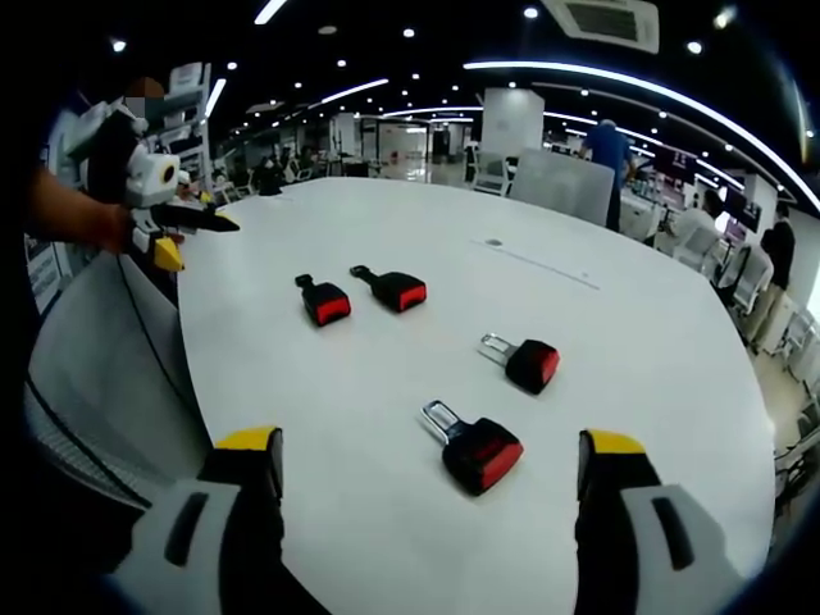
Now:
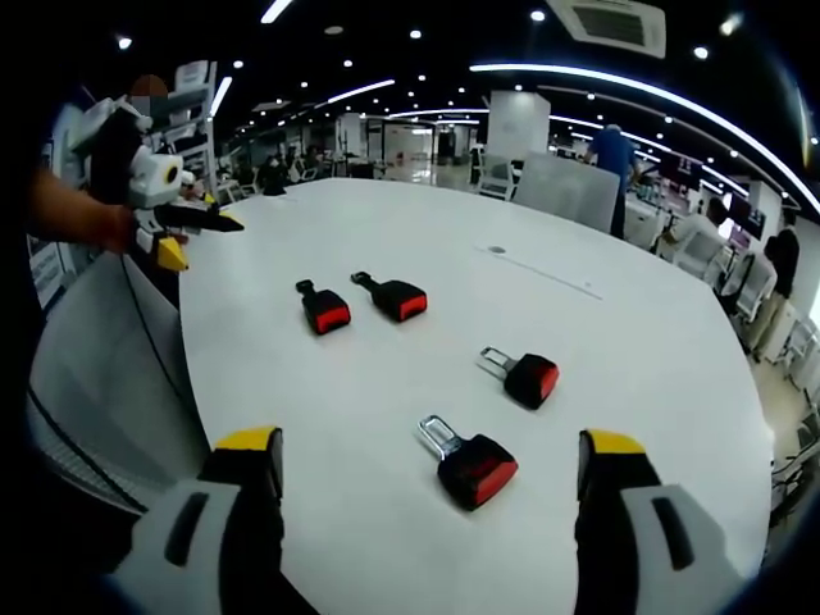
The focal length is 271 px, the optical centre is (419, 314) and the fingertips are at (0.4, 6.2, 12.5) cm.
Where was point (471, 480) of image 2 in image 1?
[477, 463]
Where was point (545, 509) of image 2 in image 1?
[549, 495]
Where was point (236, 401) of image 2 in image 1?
[234, 400]
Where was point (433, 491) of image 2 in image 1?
[438, 476]
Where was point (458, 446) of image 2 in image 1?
[461, 431]
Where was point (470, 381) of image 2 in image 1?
[471, 367]
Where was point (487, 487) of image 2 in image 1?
[493, 470]
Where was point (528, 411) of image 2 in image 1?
[530, 396]
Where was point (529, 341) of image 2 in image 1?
[528, 330]
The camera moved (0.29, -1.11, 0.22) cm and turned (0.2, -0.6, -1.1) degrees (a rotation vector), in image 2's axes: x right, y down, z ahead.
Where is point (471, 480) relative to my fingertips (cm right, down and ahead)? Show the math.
Match in image 1: (477, 463)
Lens distortion: too large to triangulate
Estimated depth ~ 15.9 cm
Right of the camera ~ 3.6 cm
Down from the camera ~ 11.5 cm
From the fingertips = (right, down, depth) - fingertips = (3.6, 11.5, 15.9) - (0.4, 6.2, 12.5) = (3.2, 5.3, 3.4) cm
Between the fingers? no
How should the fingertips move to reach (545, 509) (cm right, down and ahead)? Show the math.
Match in image 1: (549, 495)
Lens distortion: too large to triangulate
Estimated depth ~ 15.5 cm
Right of the camera ~ 9.9 cm
Down from the camera ~ 15.3 cm
From the fingertips = (right, down, depth) - fingertips = (9.9, 15.3, 15.5) - (0.4, 6.2, 12.5) = (9.5, 9.1, 3.0) cm
Between the fingers? no
